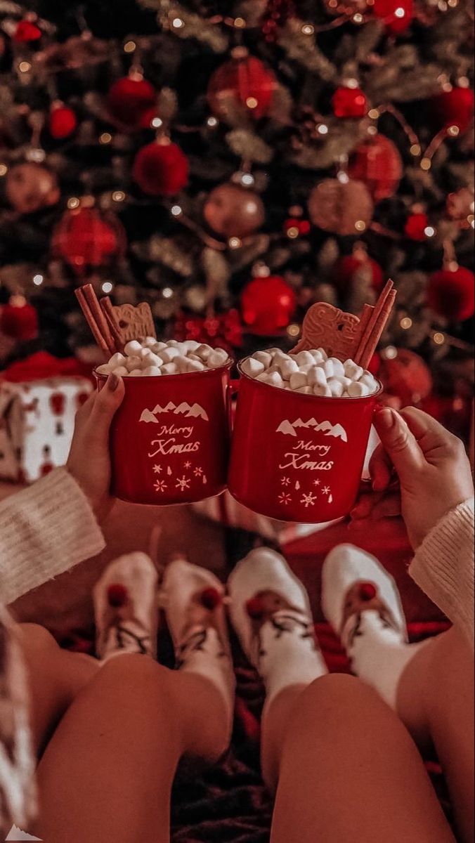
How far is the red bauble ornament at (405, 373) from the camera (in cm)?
173.4
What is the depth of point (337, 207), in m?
1.635
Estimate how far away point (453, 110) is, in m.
1.728
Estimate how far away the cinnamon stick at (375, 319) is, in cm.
64.2
